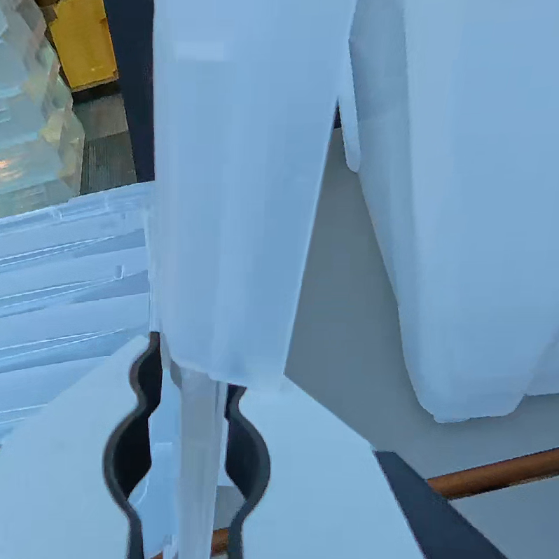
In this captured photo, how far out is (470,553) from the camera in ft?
0.253

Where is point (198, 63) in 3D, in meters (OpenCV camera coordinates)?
(-0.011, -0.026, 0.078)

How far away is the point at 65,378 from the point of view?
0.490 metres

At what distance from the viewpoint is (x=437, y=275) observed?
0.329 m

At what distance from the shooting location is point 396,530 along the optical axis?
0.079 m

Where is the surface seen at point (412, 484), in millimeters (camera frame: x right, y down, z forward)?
(21, 33, 89)

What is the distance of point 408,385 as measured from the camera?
0.459 metres

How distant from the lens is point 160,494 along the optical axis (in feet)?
1.206

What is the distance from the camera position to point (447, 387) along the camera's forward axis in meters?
0.391

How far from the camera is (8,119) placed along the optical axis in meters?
2.217

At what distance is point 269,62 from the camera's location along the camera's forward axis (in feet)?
0.256
